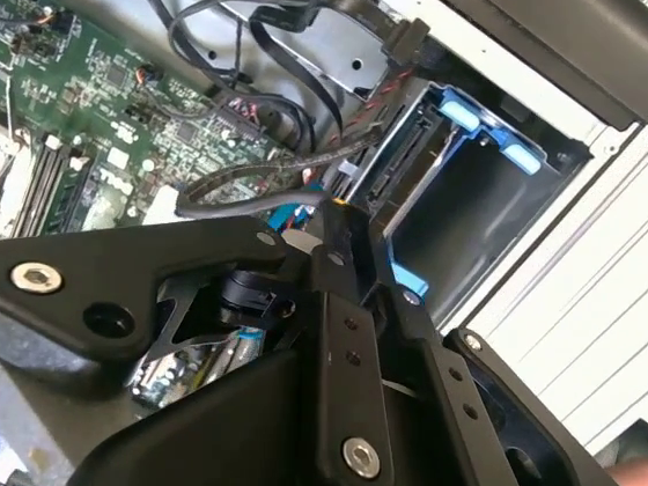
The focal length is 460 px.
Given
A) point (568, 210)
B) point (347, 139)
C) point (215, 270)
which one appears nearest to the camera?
point (215, 270)

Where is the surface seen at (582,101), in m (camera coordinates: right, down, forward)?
(0.093, -0.051, 0.163)

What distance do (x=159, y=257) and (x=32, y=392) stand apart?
0.032 metres

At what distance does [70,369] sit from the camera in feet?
0.212

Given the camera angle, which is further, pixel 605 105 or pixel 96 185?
pixel 96 185

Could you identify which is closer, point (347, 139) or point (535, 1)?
point (535, 1)

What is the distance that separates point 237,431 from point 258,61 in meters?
0.294

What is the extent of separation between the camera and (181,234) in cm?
9.8

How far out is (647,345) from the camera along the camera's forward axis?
38.6cm

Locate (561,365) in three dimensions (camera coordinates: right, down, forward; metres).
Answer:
(0.211, 0.108, 0.398)

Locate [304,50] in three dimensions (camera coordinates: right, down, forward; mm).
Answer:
(-10, -96, 230)

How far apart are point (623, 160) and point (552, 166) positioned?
19.1cm

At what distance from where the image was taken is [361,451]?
66 millimetres

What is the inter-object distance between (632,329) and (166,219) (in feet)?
1.291

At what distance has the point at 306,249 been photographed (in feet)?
0.409

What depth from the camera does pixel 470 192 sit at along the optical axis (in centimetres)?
27.3

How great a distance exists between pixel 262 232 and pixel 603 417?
443 mm

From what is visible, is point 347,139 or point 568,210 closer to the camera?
point 568,210

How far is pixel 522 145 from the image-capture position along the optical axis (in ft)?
0.595

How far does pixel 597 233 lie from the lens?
1.153 ft

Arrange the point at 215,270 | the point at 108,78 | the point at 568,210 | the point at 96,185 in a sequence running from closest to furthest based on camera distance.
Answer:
1. the point at 215,270
2. the point at 568,210
3. the point at 108,78
4. the point at 96,185

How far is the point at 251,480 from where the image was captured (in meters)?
0.062

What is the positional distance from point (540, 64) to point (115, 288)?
15.6cm
